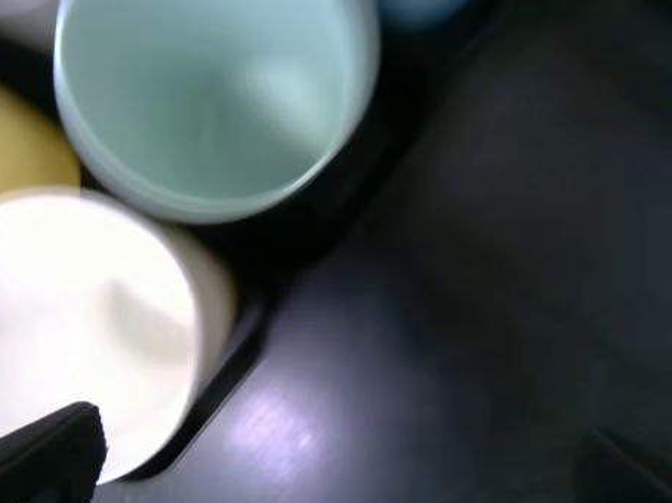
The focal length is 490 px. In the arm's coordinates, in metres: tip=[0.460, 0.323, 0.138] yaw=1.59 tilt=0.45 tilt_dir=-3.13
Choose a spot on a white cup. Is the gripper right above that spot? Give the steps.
White cup: at (9, 349)
Where the gripper would land: (339, 340)
Gap right in the image ≈ -0.091 m
Gap up in the image ≈ 0.010 m
Image right, in the arm's axes = (cos(yaw), sin(yaw)) = (cos(1.59), sin(1.59)) = (-0.019, 1.000)
Image up, in the arm's axes = (-sin(yaw), cos(yaw)) = (-1.000, -0.019)
Move = gap right · image right + gap up · image up = -0.091 · (-0.019, 1.000) + 0.010 · (-1.000, -0.019) = (-0.008, -0.091) m
Target = tip + move = (0.460, 0.323) + (-0.008, -0.091) = (0.452, 0.232) m
Length of the move = √((-0.008)² + (-0.091)²) = 0.091 m
Lined up (within 0.02 m)? 0.091 ≥ 0.02, so no
